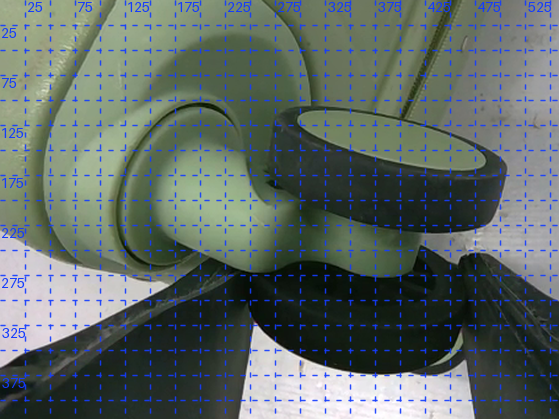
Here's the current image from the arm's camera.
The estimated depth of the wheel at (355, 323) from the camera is 10.2 cm.
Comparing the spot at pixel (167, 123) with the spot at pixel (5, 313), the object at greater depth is the spot at pixel (5, 313).
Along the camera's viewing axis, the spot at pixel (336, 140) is 10.4 cm out.
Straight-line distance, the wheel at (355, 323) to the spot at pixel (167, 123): 5.5 cm.
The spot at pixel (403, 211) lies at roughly 9.6 cm from the camera.
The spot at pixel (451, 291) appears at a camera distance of 11.4 cm.
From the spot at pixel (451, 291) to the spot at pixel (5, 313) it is 42.3 cm.
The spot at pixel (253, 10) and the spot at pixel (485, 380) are 9.7 cm apart.
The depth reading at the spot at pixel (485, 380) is 10.6 cm.
